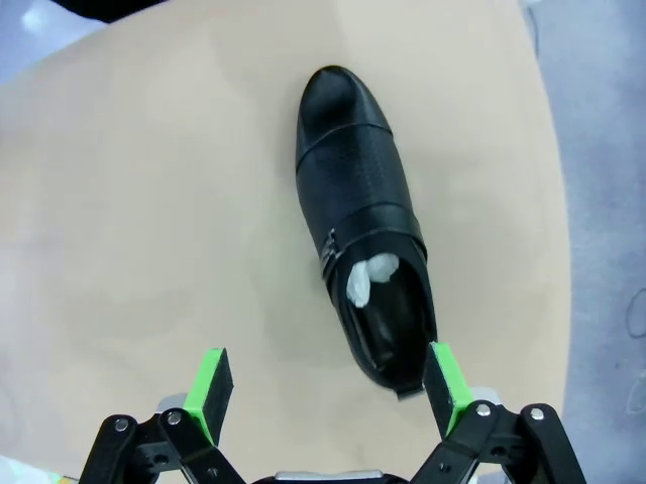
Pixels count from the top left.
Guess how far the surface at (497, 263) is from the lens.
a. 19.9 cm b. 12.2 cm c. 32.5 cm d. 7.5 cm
c. 32.5 cm
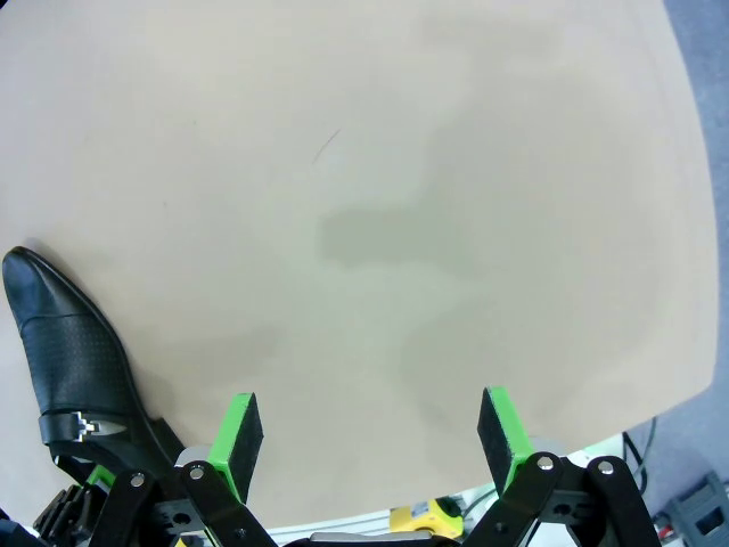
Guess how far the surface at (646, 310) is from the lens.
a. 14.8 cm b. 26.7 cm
b. 26.7 cm
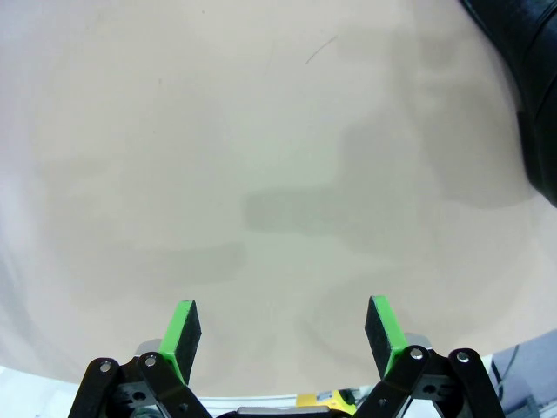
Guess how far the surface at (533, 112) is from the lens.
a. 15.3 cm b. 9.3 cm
a. 15.3 cm
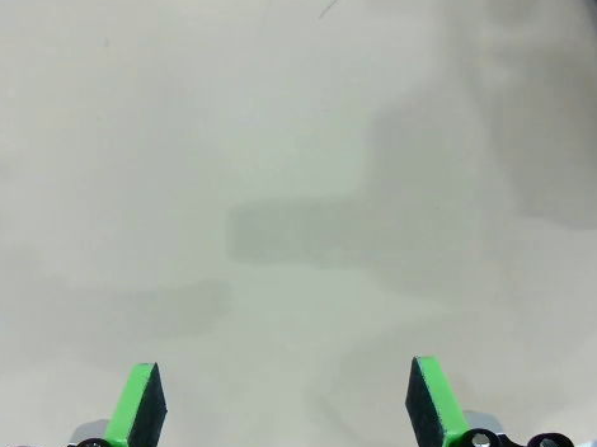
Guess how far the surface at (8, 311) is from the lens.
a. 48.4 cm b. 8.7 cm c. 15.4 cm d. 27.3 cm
d. 27.3 cm
